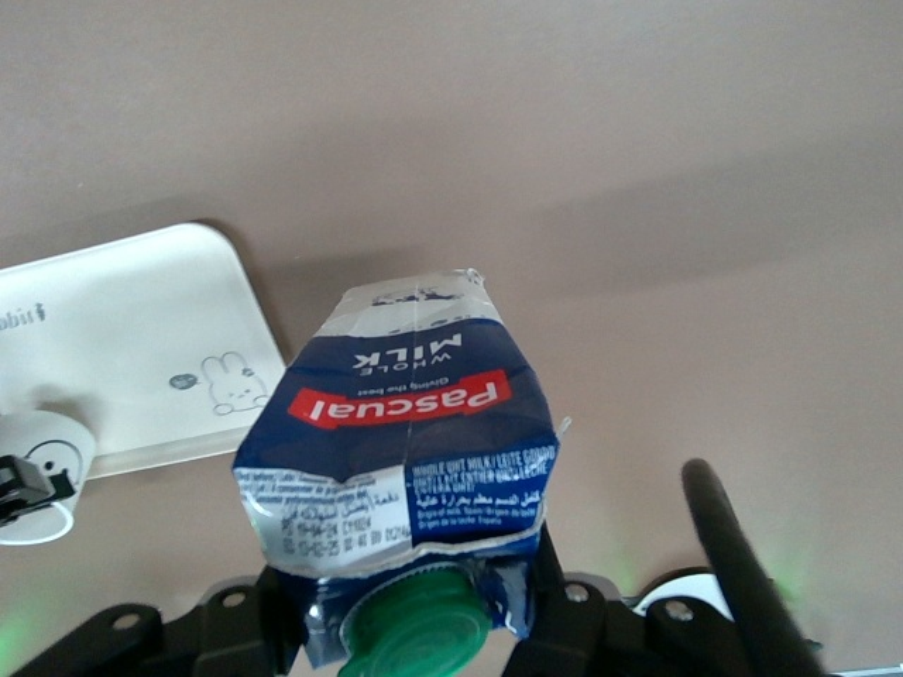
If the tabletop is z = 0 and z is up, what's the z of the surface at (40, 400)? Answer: 18 mm
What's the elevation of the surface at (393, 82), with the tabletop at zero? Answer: 0 mm
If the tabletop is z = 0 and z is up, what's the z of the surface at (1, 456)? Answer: 91 mm
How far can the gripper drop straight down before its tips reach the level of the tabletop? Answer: 316 mm
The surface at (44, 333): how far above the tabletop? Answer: 16 mm
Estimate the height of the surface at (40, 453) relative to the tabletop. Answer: 72 mm
